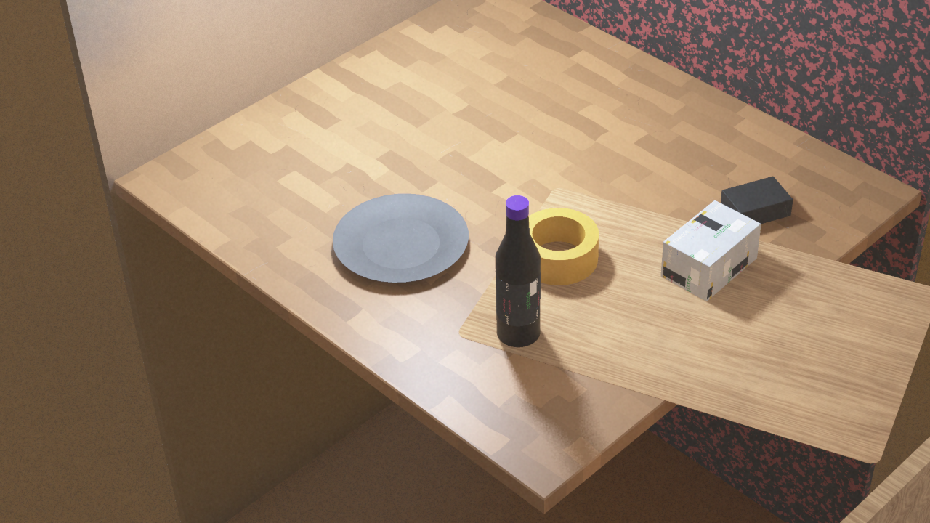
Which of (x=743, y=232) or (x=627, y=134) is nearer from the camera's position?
(x=743, y=232)

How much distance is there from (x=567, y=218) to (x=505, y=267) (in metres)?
0.248

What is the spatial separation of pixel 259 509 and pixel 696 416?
0.877m

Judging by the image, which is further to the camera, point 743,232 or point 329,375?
point 329,375

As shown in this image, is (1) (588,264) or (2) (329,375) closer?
(1) (588,264)

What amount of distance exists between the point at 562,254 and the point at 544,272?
38mm

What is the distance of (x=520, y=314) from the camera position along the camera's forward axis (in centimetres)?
211.3

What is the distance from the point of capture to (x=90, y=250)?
370.6 centimetres

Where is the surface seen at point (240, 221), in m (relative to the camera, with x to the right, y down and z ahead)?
(-0.337, -0.061, 2.373)

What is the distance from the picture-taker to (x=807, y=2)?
2.359 metres

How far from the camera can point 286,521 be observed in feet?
10.119

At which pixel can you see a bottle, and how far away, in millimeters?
(517, 279), 2072 millimeters

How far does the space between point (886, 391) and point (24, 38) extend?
302.3cm

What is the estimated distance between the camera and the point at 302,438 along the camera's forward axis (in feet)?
10.307

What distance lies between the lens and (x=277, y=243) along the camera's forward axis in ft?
7.651

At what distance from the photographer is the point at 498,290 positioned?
210.7 centimetres

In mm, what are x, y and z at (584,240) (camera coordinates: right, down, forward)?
(170, -30, 2245)

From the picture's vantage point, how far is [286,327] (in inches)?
115.70
